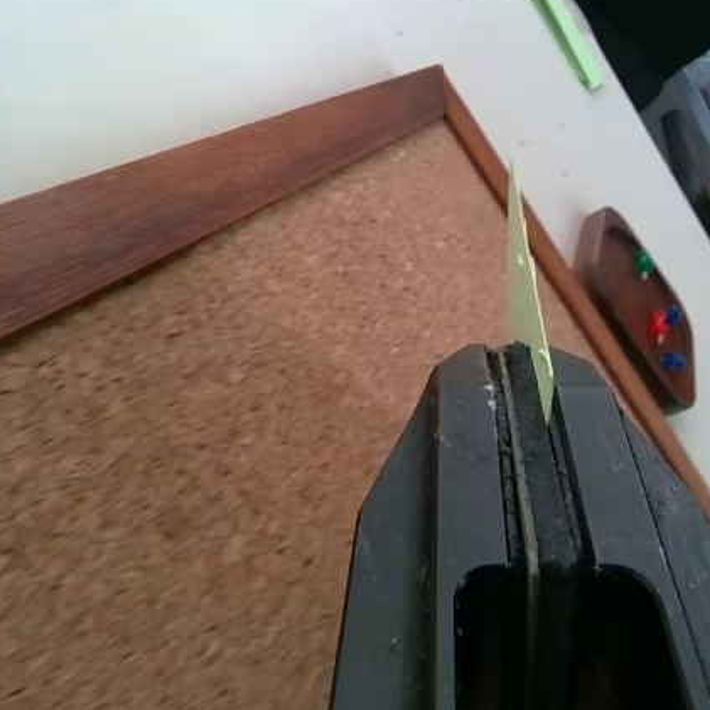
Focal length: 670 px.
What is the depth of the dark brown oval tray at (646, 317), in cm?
33.5
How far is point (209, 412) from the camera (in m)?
0.121
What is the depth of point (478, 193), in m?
0.240
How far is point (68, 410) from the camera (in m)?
0.102
